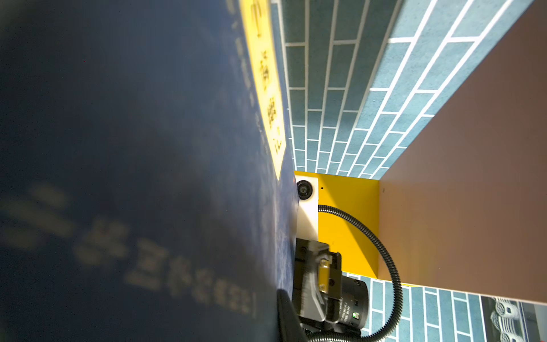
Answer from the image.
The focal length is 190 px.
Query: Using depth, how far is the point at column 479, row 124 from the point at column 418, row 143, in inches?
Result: It's about 4.2in.
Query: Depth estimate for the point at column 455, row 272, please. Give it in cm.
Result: It's roughly 18.8cm from the lens.
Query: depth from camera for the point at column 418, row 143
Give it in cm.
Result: 28.5cm or so.
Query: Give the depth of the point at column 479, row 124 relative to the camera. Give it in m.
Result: Estimated at 0.182m.
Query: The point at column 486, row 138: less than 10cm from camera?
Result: No.
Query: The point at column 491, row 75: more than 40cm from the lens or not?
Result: No.
